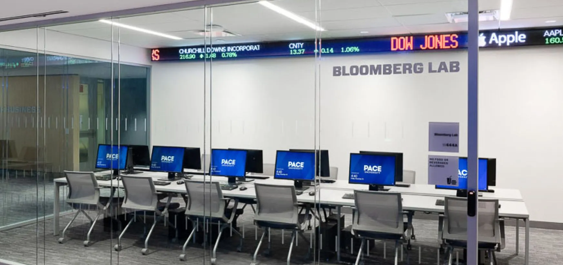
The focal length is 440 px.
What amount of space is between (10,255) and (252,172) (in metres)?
3.55

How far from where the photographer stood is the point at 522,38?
634 centimetres

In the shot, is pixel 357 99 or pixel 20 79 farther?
pixel 20 79

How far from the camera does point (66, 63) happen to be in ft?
16.3

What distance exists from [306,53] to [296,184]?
1.10 m

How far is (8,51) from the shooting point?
5.53m

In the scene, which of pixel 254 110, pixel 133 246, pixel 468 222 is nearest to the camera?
pixel 468 222

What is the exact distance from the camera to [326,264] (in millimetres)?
3484

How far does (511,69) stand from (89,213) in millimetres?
6284

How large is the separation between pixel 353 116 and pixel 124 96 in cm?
247

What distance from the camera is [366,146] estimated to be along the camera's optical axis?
3.33 m

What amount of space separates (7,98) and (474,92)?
545cm

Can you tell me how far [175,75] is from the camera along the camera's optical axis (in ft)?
13.9

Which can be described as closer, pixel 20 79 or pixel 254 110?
pixel 254 110

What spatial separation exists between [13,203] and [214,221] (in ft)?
10.5

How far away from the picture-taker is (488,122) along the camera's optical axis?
270 inches

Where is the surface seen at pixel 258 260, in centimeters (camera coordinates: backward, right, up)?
(-383, -19, -110)

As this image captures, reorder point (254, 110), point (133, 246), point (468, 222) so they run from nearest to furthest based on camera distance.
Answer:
point (468, 222), point (254, 110), point (133, 246)

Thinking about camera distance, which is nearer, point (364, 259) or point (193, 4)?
point (364, 259)

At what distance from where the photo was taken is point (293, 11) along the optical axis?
11.8 feet

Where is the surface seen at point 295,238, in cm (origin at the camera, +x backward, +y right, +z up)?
(-368, 12, -88)

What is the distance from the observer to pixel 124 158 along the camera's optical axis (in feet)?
15.1

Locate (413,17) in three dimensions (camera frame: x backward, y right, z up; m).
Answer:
(-3.05, 0.95, 0.83)
